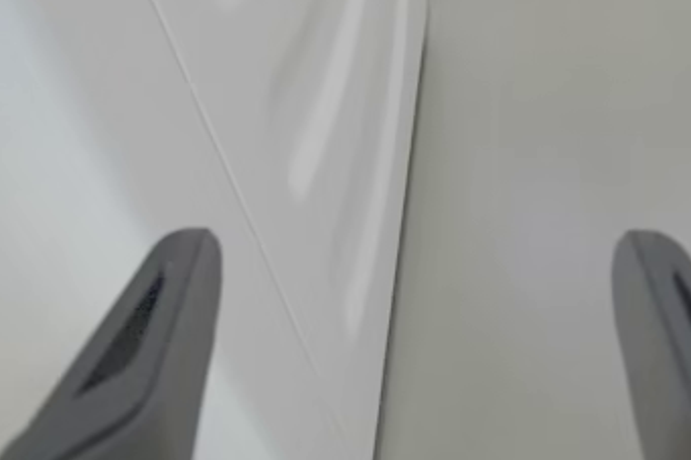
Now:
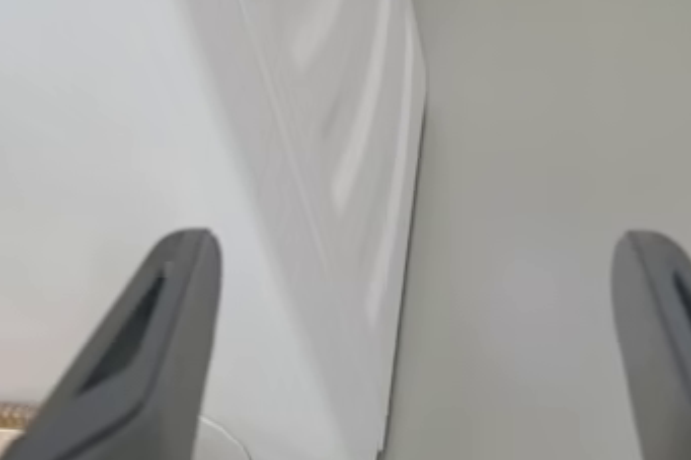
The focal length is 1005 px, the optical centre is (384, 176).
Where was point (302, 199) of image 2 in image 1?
[236, 192]
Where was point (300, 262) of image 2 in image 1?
[234, 282]
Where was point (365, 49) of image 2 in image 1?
out of view
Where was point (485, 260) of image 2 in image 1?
[495, 234]
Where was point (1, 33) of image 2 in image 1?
out of view
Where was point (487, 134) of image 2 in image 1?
[497, 75]
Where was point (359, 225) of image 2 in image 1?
[331, 207]
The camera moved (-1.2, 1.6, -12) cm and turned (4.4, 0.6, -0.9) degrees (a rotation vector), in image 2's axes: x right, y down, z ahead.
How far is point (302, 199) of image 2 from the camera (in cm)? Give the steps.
Same point in image 1: (236, 192)
Lens distortion: small
Corrected for the turn = (236, 192) rotated by (-4.4, -0.6, 0.9) degrees = (224, 267)
Shift in x = 224 - 302 = -78 px
Pixels from centre = 224 - 384 = -160 px
Depth = (focal length * move right - pixels from centre * move ahead) / shift = (1005 * (-1.2) - (-160) * (-12)) / (-78) = (-1206 - 1920) / (-78) = -3126 / (-78) = 40.1 cm
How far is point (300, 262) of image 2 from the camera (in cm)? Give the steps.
Same point in image 1: (234, 282)
Lens distortion: small
Corrected for the turn = (234, 282) rotated by (-4.4, -0.6, 0.9) degrees = (219, 359)
Shift in y = 359 - 262 = 97 px
Pixels from centre = 359 - 176 = 183 px
Depth = (focal length * move down - pixels from centre * move ahead) / shift = (1005 * 1.6 - 183 * (-12)) / 97 = (1608 - (-2196)) / 97 = 3804 / 97 = 39.2 cm
